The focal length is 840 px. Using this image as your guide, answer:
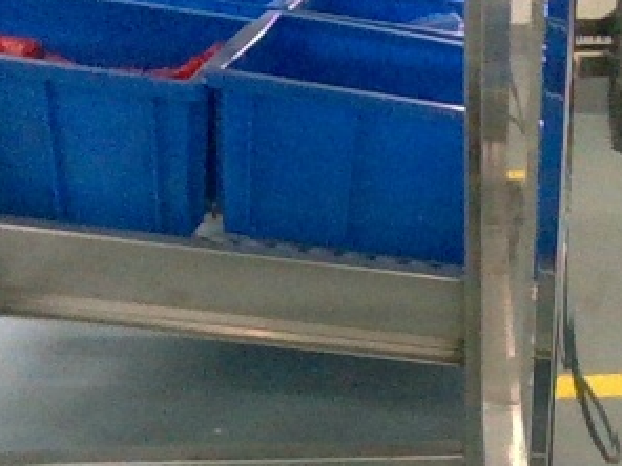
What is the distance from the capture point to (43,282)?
92.4 centimetres

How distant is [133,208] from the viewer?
93.1 cm

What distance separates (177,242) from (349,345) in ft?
0.663

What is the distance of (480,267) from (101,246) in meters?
0.382

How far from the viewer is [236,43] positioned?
3.261ft

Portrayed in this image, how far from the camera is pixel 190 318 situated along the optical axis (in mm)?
913

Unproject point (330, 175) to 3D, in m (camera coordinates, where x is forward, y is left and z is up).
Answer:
(0.891, -0.023, 0.058)

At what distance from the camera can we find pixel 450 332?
87.9cm

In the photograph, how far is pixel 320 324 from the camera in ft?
2.941

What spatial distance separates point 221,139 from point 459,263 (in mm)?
275

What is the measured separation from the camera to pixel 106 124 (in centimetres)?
89.6

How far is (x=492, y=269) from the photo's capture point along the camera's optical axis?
727 millimetres

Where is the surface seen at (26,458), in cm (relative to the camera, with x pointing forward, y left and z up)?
(96.5, 30.9, -25.0)

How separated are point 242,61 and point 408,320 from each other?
12.73 inches

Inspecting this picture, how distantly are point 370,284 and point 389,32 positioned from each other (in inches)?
16.51

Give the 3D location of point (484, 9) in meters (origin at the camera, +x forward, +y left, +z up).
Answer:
(0.632, -0.128, 0.163)

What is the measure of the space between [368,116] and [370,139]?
0.077ft

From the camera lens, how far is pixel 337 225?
0.915m
